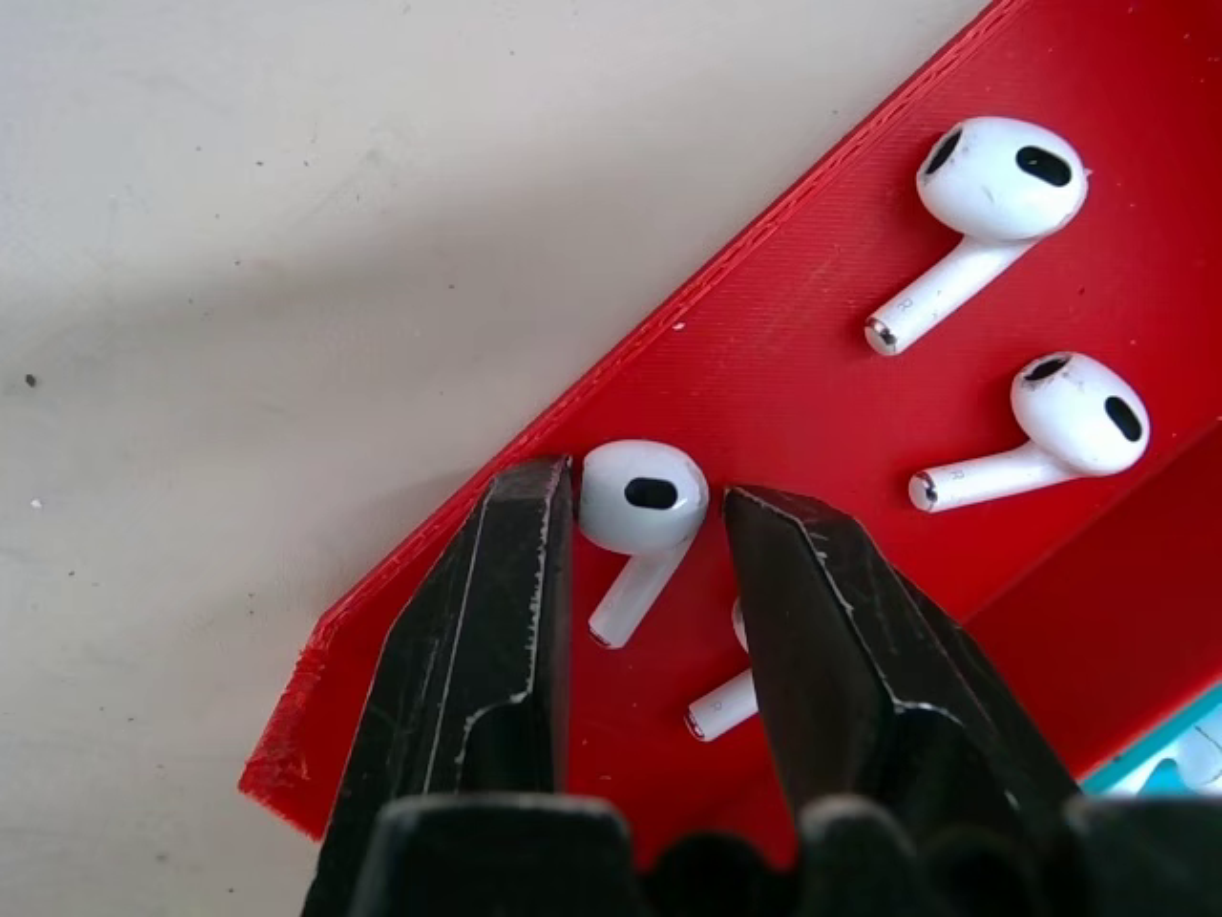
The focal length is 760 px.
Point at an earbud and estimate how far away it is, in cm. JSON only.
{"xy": [999, 180], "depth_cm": 8.8}
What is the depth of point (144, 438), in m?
0.10
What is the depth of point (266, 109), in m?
0.09
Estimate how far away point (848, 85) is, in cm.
9.3
